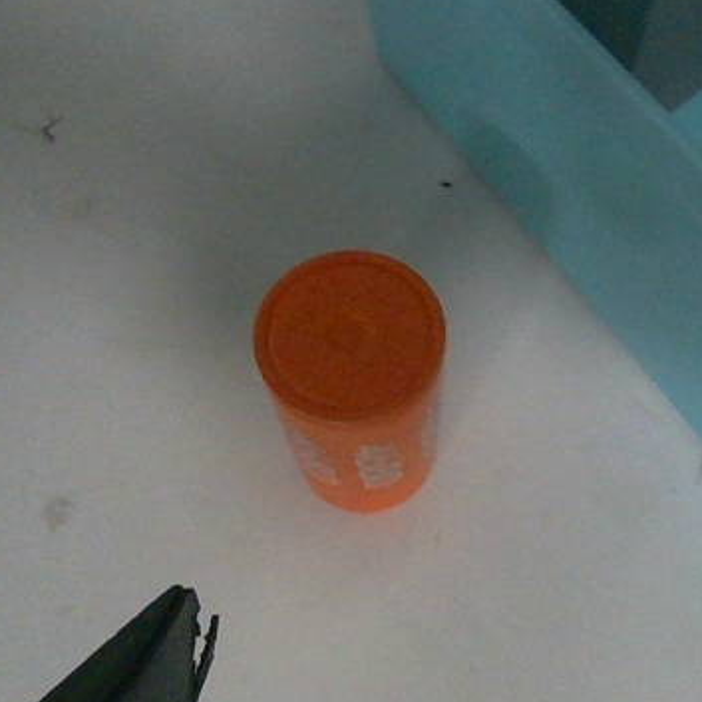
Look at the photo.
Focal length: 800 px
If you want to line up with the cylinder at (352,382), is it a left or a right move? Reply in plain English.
The side of the gripper that the cylinder at (352,382) is on is the left.
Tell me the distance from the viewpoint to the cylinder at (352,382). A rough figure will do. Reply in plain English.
The scene depth at the cylinder at (352,382) is 18 centimeters.
